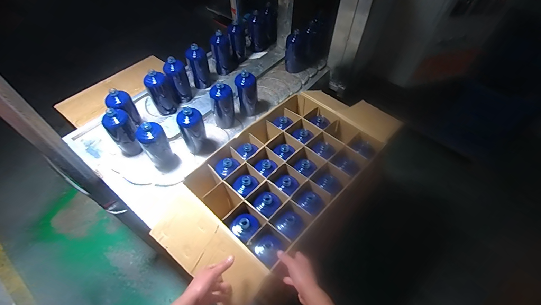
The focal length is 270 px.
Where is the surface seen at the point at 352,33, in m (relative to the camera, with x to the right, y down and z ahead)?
(0.340, -0.490, 1.095)

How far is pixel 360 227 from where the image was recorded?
2.073 m

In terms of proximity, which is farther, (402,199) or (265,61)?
(402,199)

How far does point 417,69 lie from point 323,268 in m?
1.572

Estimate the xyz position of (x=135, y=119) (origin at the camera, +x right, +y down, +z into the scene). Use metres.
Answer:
(-0.513, -0.127, 1.009)

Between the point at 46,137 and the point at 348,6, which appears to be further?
the point at 348,6

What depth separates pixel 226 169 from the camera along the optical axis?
84.2cm

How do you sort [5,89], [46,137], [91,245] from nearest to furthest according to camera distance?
[5,89], [46,137], [91,245]

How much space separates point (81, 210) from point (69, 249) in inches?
8.20

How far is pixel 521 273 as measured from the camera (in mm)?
1056

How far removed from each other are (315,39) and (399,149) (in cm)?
114.9

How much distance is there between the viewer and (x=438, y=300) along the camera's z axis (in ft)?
4.668

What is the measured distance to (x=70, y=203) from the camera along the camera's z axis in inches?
58.94

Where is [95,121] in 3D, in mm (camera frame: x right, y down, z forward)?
(-670, -117, 1016)

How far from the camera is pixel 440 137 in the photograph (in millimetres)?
1812

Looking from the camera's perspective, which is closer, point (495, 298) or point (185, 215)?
point (185, 215)

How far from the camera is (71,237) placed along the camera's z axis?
4.699ft

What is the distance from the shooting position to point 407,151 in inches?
75.87

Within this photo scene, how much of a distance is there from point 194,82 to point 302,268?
898 millimetres

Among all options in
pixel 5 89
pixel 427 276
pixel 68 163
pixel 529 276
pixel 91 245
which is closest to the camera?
pixel 5 89

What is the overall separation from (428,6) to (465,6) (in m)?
0.139

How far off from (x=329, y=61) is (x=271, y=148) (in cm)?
59.7

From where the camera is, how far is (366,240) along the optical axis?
201.0 centimetres
